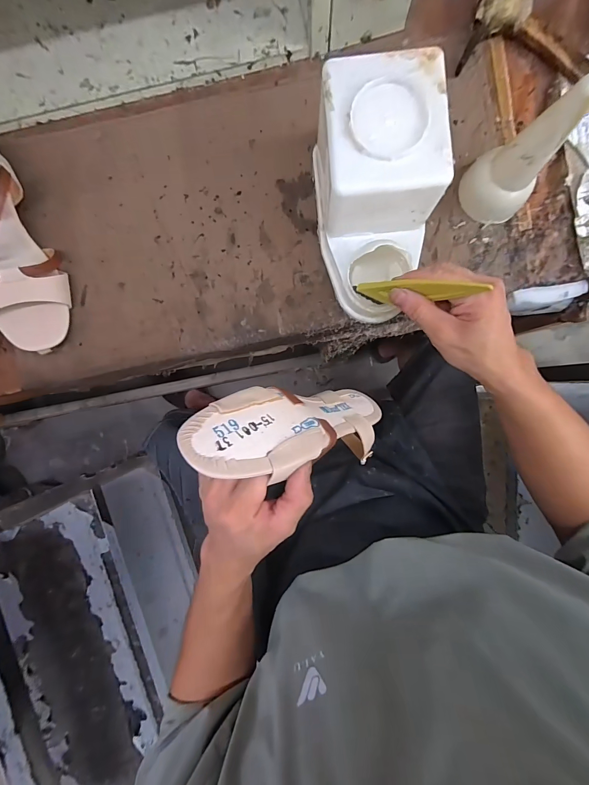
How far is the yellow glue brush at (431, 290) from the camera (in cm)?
30.5
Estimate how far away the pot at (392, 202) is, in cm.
33.3
